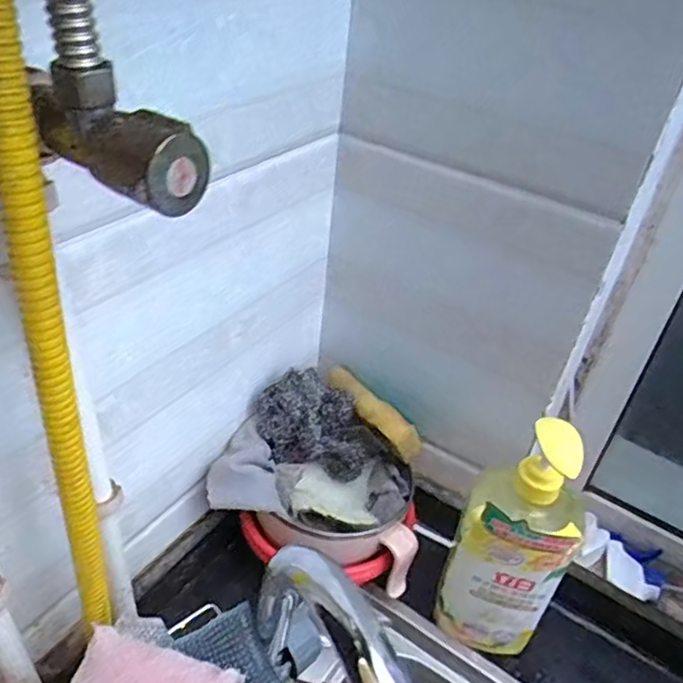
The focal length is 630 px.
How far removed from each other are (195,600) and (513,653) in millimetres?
321

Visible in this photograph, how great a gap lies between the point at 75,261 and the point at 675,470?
75.6 cm

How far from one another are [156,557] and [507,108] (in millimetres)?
496

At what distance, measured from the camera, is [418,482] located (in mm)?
699

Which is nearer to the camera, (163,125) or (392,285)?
(163,125)

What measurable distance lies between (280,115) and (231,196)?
2.82 inches

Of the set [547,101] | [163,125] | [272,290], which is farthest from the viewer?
[272,290]

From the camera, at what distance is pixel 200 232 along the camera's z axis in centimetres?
46.0

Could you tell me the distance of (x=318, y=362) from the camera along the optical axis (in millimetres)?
705

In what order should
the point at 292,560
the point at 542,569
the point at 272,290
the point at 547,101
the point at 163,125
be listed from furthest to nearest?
the point at 272,290
the point at 542,569
the point at 547,101
the point at 292,560
the point at 163,125

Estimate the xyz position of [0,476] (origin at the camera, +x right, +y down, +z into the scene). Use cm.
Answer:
(-21.5, 8.5, 39.4)

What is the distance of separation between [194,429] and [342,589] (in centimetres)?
31.0

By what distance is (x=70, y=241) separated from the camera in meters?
0.37

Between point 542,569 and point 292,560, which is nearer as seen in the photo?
point 292,560

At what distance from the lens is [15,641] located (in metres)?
0.42

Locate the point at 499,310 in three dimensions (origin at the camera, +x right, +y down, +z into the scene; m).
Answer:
(0.138, -0.027, 0.545)

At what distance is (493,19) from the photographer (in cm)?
45.1

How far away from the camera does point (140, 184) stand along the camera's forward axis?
0.22 meters

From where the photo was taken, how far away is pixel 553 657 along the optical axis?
602 mm

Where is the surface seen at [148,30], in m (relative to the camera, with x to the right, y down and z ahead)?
(-0.109, -0.175, 0.353)

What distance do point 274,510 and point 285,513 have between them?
11 millimetres

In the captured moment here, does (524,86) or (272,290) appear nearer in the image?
(524,86)

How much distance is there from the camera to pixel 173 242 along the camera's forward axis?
1.443 ft
